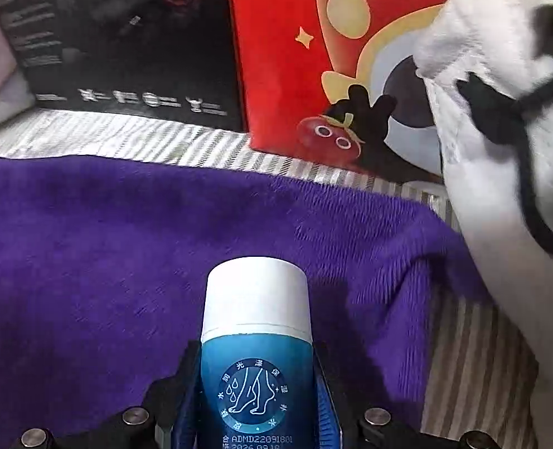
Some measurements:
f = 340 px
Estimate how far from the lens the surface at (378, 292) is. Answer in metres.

0.121 m

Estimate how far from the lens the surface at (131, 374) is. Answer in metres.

0.122 m

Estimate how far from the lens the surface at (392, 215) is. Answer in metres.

0.121 m

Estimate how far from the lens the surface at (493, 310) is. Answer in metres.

0.140 m

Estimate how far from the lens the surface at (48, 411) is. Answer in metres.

0.110 m

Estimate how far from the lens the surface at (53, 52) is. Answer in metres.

0.191 m

